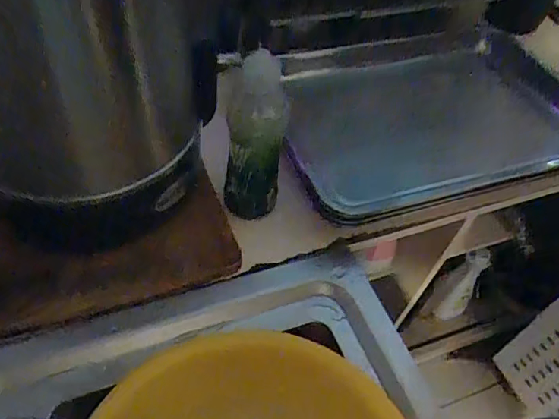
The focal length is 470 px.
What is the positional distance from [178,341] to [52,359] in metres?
0.130

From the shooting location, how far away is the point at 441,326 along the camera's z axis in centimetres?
135.4

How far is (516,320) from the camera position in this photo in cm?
134.9

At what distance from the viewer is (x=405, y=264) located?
982 mm

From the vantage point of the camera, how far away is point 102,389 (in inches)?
19.15

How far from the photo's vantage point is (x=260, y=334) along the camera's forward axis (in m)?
0.521

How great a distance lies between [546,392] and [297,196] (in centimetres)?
83.8

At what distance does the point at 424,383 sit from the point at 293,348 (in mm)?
983

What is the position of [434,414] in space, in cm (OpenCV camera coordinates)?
(43.0, 57.2, 135.2)

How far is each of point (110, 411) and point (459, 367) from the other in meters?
1.140

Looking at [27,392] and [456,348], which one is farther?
[456,348]

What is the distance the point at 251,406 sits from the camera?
0.502 meters

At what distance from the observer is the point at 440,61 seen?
34.21 inches

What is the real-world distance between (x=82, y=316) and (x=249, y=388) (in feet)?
0.648

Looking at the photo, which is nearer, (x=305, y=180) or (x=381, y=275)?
(x=305, y=180)

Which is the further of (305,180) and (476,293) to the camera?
(476,293)

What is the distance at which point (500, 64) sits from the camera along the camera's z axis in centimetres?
93.1

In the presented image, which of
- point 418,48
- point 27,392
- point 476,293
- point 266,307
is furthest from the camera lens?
point 476,293

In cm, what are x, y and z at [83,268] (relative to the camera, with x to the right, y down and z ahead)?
(-21.9, 6.6, 51.9)

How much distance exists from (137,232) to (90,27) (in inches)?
8.92

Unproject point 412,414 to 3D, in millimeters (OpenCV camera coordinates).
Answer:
(371, 578, 1357)

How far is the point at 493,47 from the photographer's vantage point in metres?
0.887

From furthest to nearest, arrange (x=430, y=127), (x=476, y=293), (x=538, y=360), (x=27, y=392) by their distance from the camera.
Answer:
(x=476, y=293) > (x=538, y=360) > (x=430, y=127) > (x=27, y=392)
